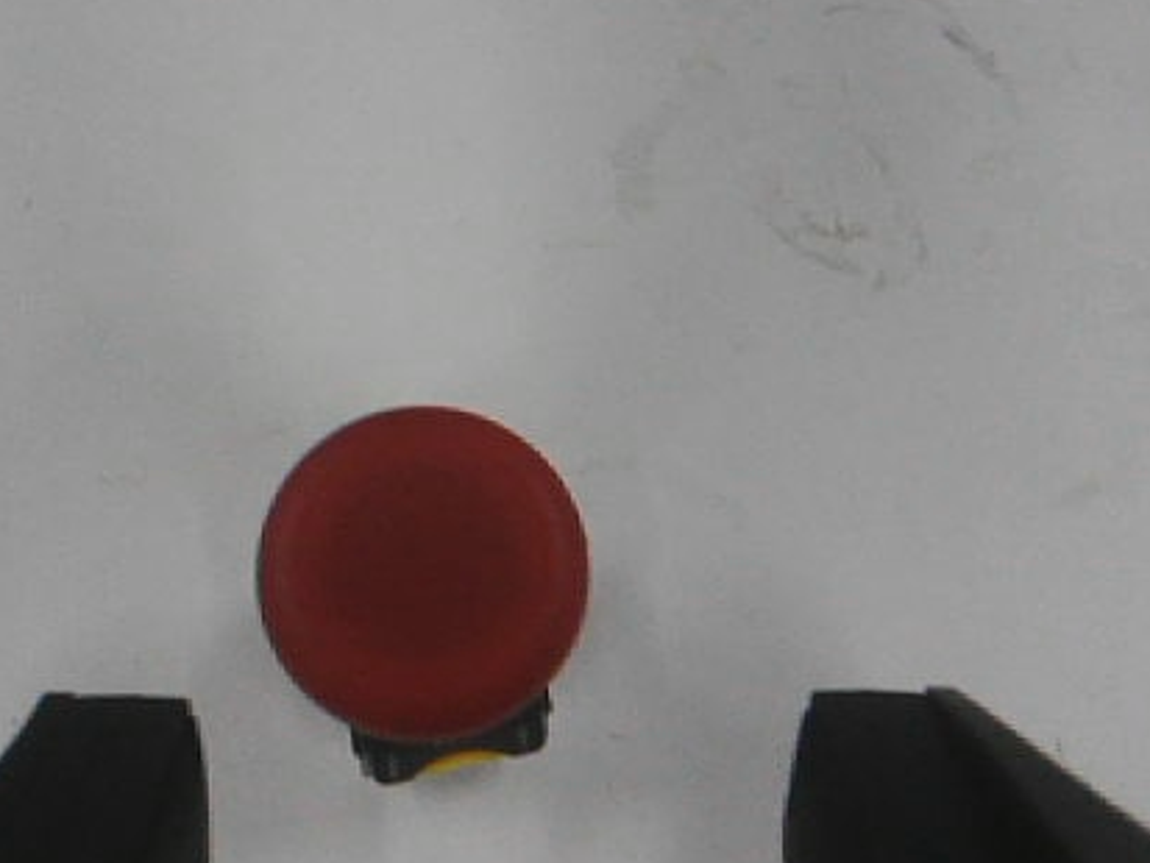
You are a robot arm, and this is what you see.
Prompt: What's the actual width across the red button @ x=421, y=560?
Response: about 39 millimeters

